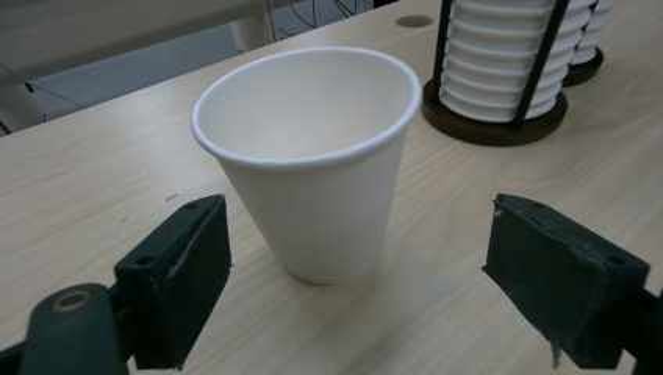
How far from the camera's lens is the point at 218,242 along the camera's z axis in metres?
0.088

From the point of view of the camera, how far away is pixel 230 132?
149 mm

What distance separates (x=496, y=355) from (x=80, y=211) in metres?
0.260

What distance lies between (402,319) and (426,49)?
1.044 ft

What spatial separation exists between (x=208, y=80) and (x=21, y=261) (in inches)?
9.41

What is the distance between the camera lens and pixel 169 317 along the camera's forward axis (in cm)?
6.6

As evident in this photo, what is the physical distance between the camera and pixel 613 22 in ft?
1.250

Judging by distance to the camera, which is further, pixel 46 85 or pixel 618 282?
pixel 46 85

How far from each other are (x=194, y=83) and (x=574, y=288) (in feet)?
1.259

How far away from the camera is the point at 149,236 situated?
73 mm

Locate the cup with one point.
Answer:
(308,157)

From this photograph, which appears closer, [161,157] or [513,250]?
[513,250]

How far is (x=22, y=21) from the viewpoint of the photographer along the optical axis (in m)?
1.207

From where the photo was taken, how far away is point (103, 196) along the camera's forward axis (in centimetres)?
23.9

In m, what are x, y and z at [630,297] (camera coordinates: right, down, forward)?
(0.055, 0.020, 0.062)

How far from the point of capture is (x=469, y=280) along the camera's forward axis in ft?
0.550

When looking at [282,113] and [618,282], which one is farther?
[282,113]

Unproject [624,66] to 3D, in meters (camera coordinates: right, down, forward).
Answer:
(0.269, -0.111, 0.308)
